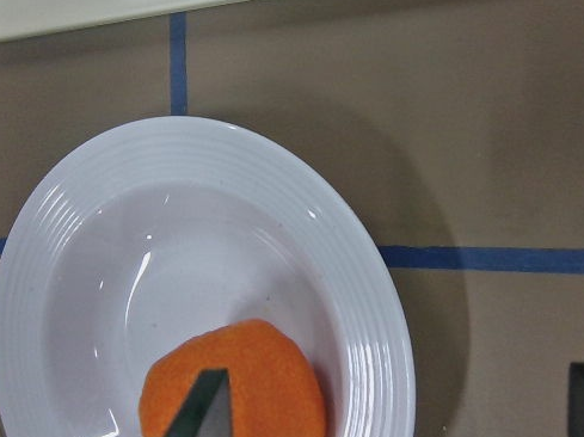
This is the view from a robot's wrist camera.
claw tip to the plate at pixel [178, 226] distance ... 14.6 cm
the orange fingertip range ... 7.1 cm
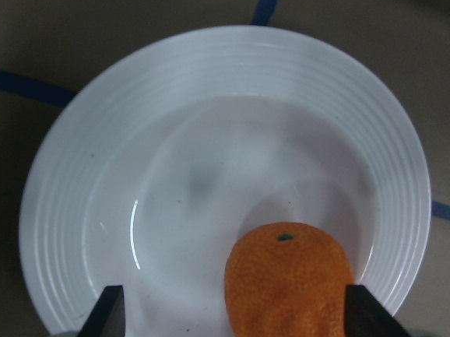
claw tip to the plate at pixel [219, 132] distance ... 8.2 cm
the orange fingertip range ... 3.4 cm
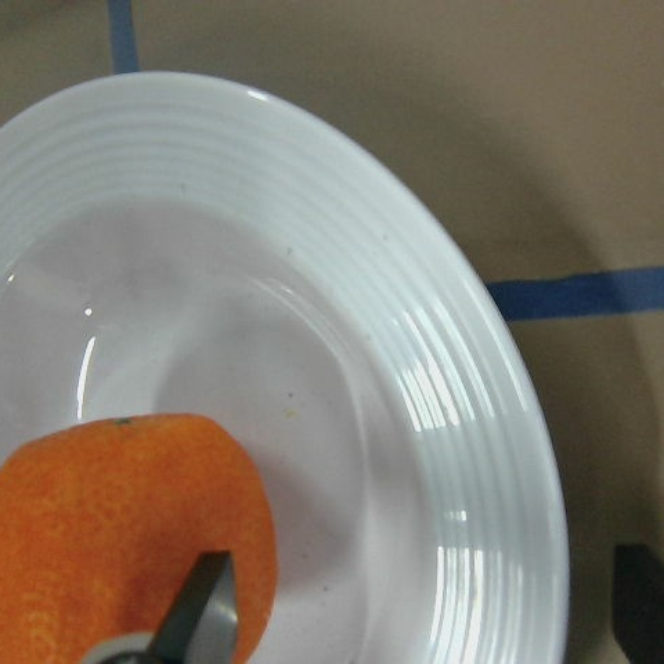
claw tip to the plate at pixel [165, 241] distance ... 10.7 cm
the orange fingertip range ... 7.6 cm
